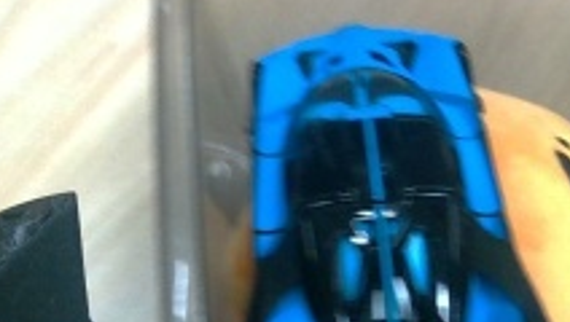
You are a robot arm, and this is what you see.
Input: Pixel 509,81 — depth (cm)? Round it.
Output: 30cm
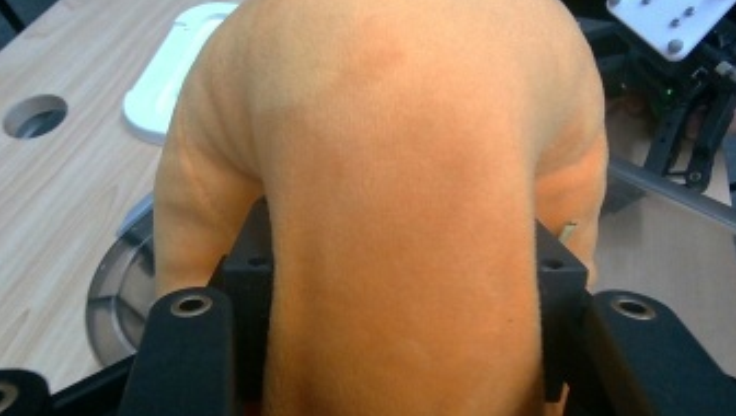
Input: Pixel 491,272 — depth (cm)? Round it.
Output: 7cm
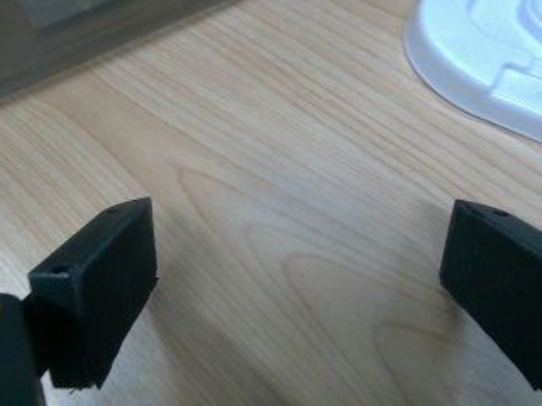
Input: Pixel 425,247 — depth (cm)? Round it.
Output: 11cm
